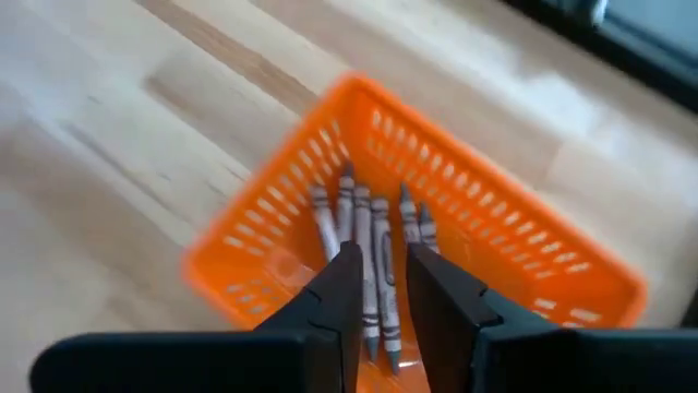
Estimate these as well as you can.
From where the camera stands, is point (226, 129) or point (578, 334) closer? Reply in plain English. Between point (226, 129) and point (578, 334), the one that comes first in depth is point (578, 334).
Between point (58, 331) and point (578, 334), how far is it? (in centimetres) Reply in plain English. Straight-line distance, point (578, 334) to point (58, 331): 24.1 cm.
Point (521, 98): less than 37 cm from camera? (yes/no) Yes.
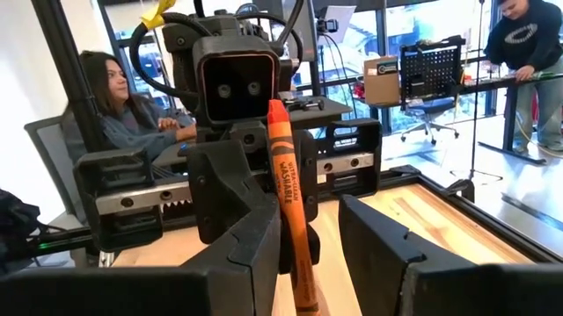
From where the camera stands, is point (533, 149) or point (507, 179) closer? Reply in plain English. Between point (533, 149) and point (507, 179), the one that comes first in depth is point (507, 179).
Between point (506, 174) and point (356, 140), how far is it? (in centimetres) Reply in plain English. Straight-line distance, point (356, 140) to point (506, 174): 301.9 cm.
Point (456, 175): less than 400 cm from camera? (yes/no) Yes.
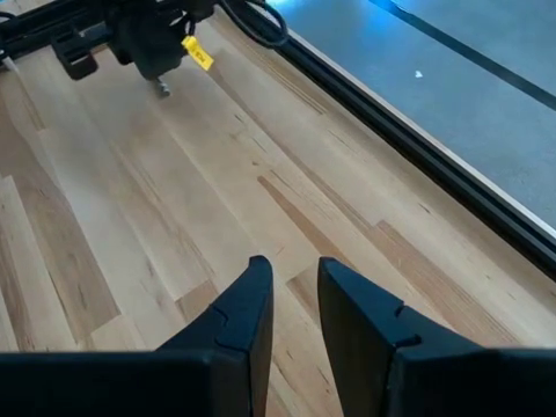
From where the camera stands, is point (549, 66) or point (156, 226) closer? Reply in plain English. Between point (549, 66) and point (156, 226), the one that comes first in depth is point (156, 226).
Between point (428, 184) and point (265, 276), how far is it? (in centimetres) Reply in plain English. Straight-line distance, point (265, 276) to point (428, 184): 33.3 cm.
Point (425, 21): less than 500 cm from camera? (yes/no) Yes.
